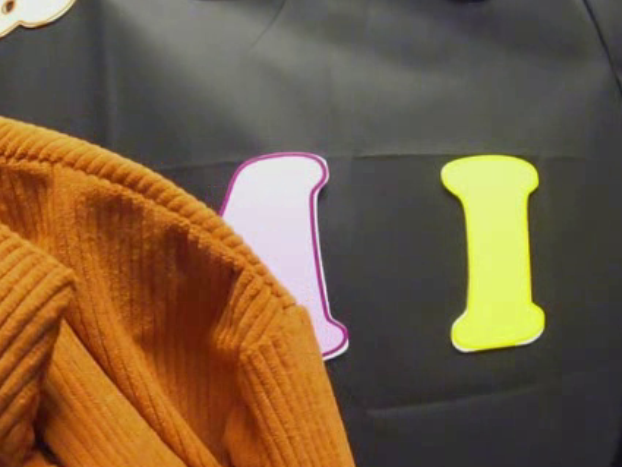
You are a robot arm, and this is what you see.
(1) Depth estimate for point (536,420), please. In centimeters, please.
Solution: Roughly 59.2 cm
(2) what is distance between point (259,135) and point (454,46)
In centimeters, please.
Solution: Roughly 35.4 cm
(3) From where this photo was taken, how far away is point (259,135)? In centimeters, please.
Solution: Roughly 59.9 cm
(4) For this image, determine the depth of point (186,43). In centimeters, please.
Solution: Roughly 60.8 cm
